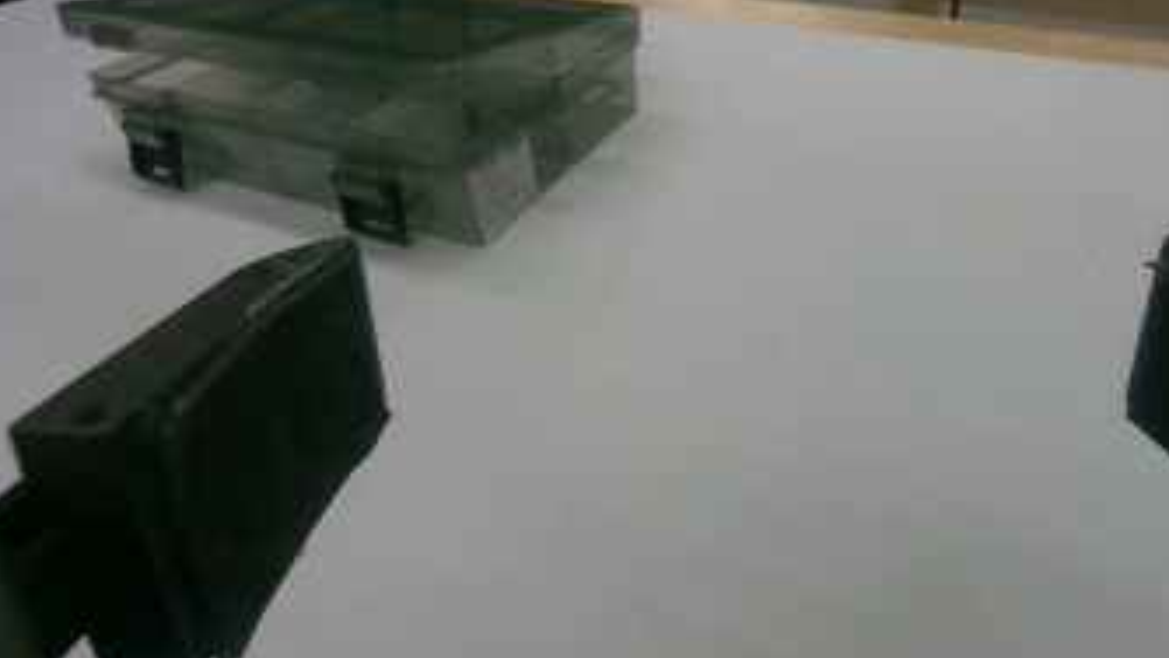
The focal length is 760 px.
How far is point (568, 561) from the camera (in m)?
0.175
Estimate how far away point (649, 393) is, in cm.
21.6
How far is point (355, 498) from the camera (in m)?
0.192
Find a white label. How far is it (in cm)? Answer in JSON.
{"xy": [502, 180], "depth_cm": 27.7}
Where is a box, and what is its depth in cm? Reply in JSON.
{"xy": [397, 103], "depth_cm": 28.0}
